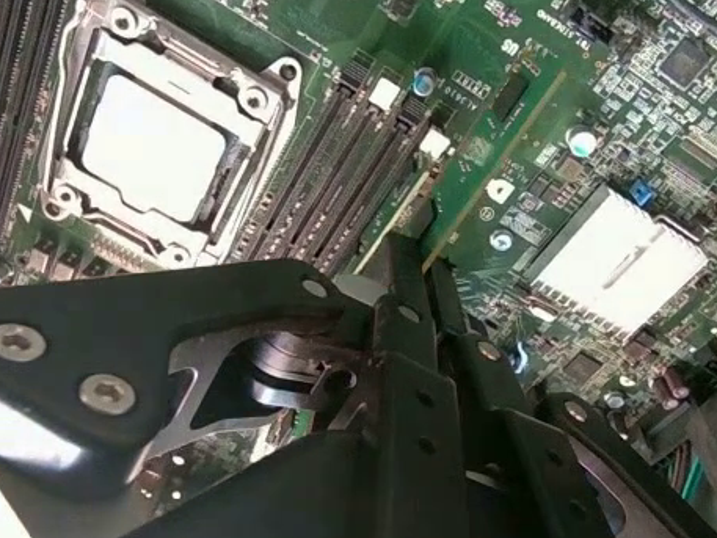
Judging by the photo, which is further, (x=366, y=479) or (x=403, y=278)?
(x=403, y=278)

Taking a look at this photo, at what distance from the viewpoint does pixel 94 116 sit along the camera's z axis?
21.5 cm

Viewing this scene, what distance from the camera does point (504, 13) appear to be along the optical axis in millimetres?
190

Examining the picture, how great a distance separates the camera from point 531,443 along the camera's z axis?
9.6 centimetres

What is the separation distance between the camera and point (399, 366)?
10.1cm

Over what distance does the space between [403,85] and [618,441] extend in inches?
4.88

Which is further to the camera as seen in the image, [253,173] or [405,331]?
[253,173]

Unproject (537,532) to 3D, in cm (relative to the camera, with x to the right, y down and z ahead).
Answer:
(2.4, 3.5, 8.0)

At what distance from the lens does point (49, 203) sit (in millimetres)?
241

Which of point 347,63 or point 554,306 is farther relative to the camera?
point 554,306

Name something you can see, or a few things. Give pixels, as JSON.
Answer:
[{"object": "stick", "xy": [496, 168]}]

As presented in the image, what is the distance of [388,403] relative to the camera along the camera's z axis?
9.0 cm

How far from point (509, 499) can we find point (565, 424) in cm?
3.1

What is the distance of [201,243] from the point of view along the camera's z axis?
0.234m

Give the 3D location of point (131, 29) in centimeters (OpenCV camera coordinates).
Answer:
(-7.1, -7.5, 19.9)

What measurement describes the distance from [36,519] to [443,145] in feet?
0.501

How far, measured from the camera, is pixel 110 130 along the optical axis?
0.216m

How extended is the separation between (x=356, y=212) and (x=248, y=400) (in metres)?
0.125
